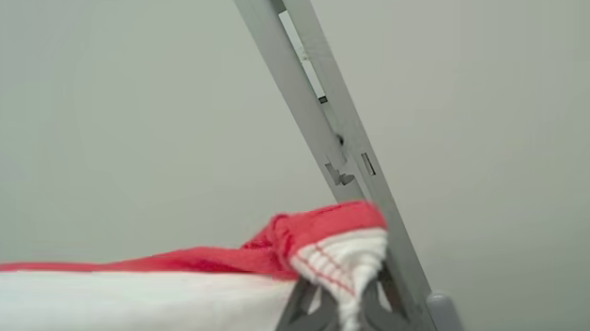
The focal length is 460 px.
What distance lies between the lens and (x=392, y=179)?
629mm

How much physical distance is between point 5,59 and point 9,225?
36.2 cm

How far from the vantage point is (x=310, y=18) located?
56.4cm

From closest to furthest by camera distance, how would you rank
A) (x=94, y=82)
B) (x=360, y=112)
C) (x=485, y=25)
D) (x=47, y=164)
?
(x=485, y=25)
(x=360, y=112)
(x=94, y=82)
(x=47, y=164)

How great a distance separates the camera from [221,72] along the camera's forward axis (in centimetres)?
63.2

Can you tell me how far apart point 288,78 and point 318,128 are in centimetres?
7.6

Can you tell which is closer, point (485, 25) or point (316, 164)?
point (485, 25)

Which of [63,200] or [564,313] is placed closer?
[564,313]

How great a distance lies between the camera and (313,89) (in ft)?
2.00

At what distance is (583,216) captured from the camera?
0.56m

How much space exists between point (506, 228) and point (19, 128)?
30.50 inches

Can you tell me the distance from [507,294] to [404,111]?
330mm

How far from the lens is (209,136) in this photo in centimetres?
68.7

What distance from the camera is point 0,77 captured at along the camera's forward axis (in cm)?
74.8

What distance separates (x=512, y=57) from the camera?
0.51 metres

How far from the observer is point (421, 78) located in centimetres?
55.3

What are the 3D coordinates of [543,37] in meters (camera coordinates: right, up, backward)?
(0.266, 0.138, -0.490)

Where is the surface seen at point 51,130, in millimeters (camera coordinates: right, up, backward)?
(-388, 53, -772)

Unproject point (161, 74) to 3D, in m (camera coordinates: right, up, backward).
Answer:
(-0.182, 0.122, -0.662)

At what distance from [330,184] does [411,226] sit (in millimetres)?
134

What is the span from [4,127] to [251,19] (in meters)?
0.49

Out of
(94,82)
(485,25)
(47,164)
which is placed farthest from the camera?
(47,164)

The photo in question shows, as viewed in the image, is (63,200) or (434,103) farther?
(63,200)
